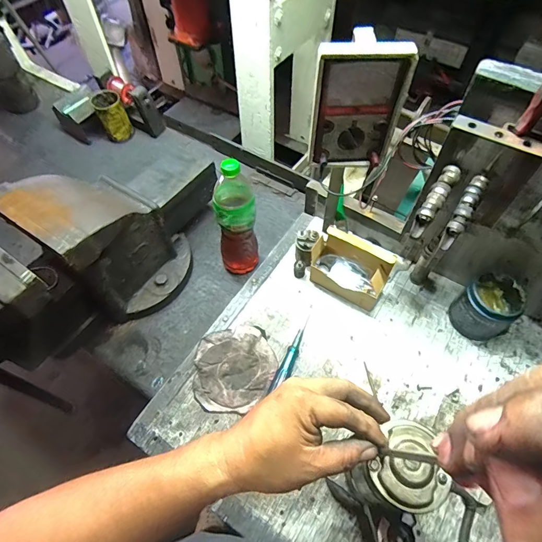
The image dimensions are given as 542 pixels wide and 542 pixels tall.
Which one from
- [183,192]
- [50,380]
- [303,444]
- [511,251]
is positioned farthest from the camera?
[50,380]

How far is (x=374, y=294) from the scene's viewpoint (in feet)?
2.176

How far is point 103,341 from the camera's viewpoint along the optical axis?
705 millimetres

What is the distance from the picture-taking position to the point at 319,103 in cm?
50.0

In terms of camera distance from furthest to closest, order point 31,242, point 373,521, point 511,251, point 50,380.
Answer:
1. point 50,380
2. point 31,242
3. point 511,251
4. point 373,521

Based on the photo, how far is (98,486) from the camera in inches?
12.90

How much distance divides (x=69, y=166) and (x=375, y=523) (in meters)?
1.135

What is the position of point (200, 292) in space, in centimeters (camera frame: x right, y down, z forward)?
(-15.1, 4.6, 77.8)

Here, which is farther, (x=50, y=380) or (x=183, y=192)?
(x=50, y=380)

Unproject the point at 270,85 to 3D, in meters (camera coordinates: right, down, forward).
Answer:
(-0.002, -0.467, 0.913)

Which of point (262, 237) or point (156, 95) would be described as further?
point (156, 95)

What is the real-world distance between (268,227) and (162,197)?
268 mm

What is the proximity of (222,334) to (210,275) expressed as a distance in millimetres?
168

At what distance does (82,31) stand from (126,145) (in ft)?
1.672

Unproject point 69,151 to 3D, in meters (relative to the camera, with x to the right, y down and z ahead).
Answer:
(-0.583, -0.345, 1.045)

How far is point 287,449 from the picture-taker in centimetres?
29.8

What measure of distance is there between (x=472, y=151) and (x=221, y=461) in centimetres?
51.2

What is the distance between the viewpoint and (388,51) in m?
0.442

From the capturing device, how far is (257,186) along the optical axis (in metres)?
0.943

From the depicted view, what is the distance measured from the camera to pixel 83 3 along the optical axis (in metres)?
1.134

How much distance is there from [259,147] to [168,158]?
37.2cm

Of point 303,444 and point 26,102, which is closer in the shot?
point 303,444

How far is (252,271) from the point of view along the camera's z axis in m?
0.791
